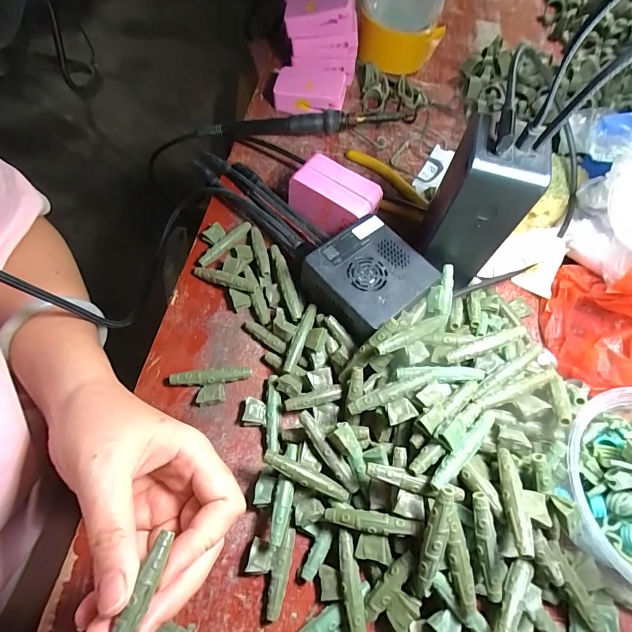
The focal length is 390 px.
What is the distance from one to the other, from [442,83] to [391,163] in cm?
17.2

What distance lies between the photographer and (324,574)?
225 millimetres

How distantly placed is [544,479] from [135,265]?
3.439ft

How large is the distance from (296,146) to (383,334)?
0.800ft

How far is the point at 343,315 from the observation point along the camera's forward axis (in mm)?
275

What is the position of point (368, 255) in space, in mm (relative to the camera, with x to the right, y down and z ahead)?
(39, -45, 283)

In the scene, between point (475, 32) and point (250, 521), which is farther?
point (475, 32)

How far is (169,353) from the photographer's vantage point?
0.288 metres

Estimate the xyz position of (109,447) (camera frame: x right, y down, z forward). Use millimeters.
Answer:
(-102, 65, 190)

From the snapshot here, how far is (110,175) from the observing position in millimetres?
1278

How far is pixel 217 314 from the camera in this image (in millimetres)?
303

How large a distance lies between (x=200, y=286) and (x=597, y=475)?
299 millimetres

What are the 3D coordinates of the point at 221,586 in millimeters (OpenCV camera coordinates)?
(-55, 158, 225)

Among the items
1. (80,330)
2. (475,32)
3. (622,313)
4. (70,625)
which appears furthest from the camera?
(475,32)

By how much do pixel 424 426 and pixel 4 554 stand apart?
267 millimetres

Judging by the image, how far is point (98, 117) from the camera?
1.408m

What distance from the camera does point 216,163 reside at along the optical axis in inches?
14.13

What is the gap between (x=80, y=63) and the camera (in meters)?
1.515

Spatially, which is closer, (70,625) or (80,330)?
(70,625)

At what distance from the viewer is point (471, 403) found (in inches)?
9.32

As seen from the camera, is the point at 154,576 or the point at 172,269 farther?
the point at 172,269

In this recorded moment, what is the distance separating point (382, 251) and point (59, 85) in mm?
1759

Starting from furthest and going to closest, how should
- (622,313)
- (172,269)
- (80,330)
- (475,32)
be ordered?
1. (172,269)
2. (475,32)
3. (622,313)
4. (80,330)
